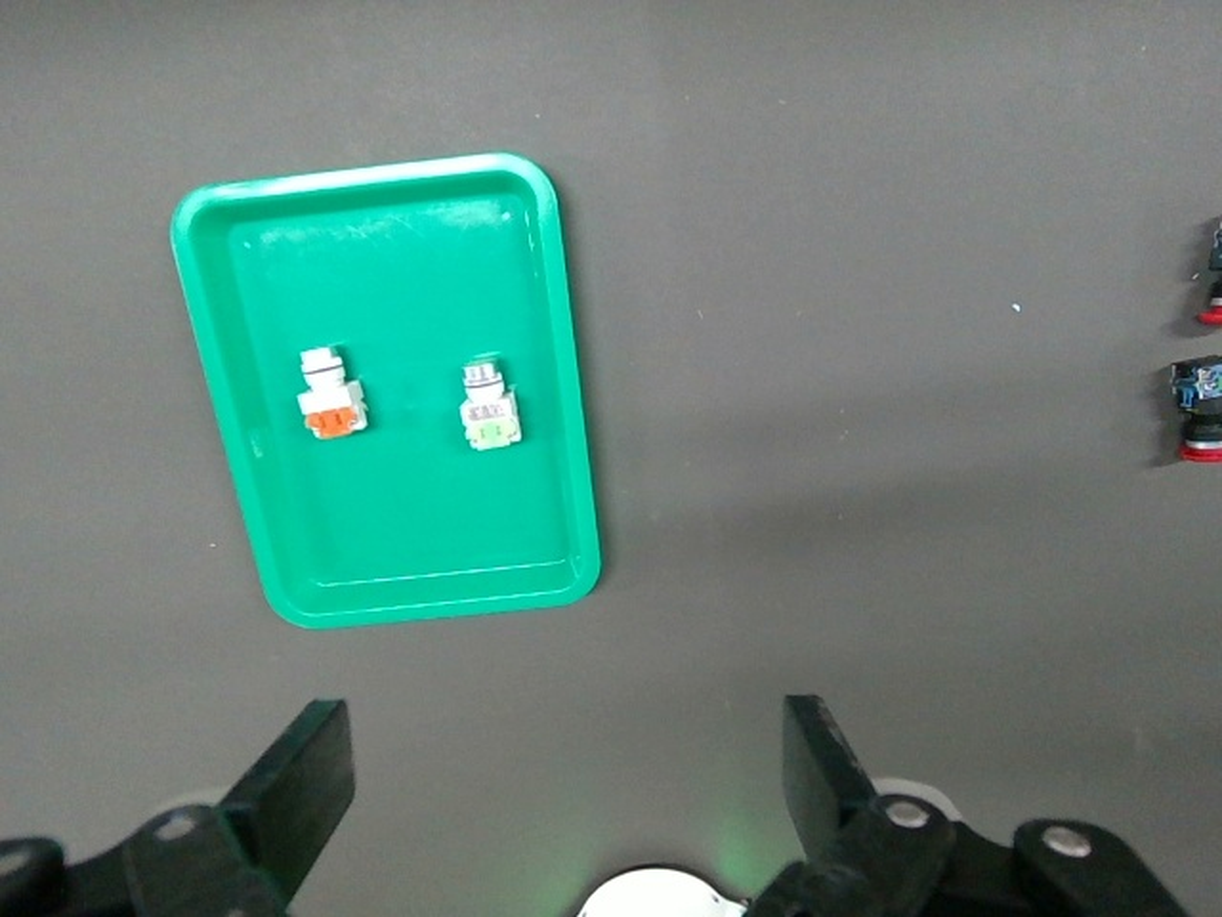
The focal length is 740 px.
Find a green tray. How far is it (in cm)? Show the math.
Position in the image: (417, 268)
Opposite edges: (358, 168), (412, 619)
Apparent span = √((412 − 358)² + (619 − 168)²) = 454 px
True span ≈ 33.3 cm
Depth = focal length × true span ÷ apparent span = 740 × 33.3 ÷ 454 = 54.3 cm
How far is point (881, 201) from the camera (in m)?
0.521
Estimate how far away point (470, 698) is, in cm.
63.8
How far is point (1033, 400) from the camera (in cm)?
56.3
